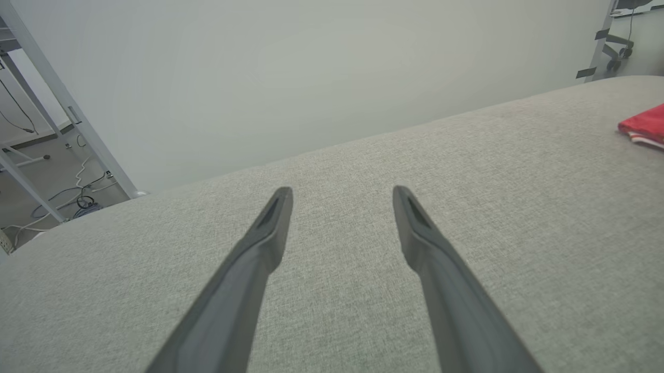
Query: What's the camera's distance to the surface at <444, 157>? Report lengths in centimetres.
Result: 26.6 centimetres
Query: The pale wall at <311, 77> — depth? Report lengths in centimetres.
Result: 51.4 centimetres
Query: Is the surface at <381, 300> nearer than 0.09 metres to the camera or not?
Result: no
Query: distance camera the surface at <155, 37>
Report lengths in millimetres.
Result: 426 millimetres
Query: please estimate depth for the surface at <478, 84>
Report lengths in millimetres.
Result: 595 millimetres
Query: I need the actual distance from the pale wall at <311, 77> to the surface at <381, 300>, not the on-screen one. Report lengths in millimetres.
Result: 462 millimetres
